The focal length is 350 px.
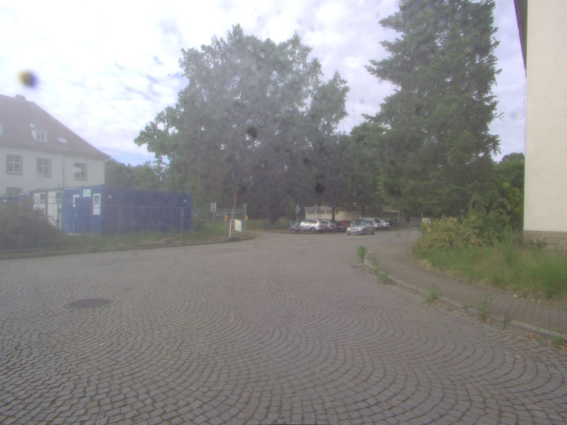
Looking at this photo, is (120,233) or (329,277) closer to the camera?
(329,277)

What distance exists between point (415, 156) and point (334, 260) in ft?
21.5

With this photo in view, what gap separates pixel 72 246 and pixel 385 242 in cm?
1891

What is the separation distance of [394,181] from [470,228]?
172 inches

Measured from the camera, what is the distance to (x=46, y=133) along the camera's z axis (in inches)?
1779

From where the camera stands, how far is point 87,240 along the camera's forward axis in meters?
17.7

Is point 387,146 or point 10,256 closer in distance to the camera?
point 10,256

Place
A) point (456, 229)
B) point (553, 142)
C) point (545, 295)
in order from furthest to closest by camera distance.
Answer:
1. point (553, 142)
2. point (456, 229)
3. point (545, 295)

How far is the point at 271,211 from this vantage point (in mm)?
47027

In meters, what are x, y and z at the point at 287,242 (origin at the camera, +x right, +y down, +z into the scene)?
(0.29, 1.80, 21.68)

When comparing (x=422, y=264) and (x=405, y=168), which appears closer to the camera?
(x=422, y=264)

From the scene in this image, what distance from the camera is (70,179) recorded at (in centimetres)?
4655

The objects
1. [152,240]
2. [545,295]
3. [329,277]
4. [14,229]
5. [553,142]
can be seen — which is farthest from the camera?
[152,240]

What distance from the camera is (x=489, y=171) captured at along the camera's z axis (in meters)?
17.6

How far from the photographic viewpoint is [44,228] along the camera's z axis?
601 inches

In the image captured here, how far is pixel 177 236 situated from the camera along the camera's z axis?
69.5ft

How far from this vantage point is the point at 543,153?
13.5m

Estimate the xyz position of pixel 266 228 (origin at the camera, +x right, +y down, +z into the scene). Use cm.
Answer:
(-188, 178, 3925)

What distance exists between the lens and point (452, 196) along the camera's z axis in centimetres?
1472

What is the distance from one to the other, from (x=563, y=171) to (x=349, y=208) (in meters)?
55.4

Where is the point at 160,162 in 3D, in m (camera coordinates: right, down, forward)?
(-25.40, -9.95, 72.55)

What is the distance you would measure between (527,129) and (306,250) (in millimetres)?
10653

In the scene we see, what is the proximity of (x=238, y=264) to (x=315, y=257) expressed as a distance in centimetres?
415
